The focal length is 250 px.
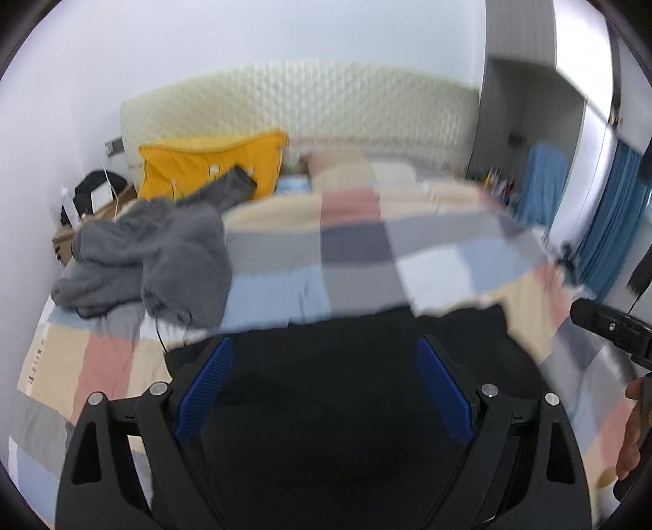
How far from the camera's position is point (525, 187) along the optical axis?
0.76m

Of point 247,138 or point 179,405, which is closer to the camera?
point 179,405

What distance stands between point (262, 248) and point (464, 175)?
1.15 m

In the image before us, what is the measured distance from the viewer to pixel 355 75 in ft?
2.58

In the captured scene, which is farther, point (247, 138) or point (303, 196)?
point (247, 138)

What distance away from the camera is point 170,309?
418mm

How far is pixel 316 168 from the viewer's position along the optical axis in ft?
2.93

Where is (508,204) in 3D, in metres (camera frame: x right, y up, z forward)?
(1.016, 0.350, 1.070)

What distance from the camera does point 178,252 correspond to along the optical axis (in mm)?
448

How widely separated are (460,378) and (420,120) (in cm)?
115.9

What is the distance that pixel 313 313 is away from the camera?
458mm

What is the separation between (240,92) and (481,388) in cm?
108.3

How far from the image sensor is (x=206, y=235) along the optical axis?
51.1 centimetres

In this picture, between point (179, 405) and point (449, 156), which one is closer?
point (179, 405)

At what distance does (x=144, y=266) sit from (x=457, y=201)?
0.93 metres

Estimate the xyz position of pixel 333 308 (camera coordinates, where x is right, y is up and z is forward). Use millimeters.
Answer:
(20, -74, 465)

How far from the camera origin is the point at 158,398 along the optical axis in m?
0.06
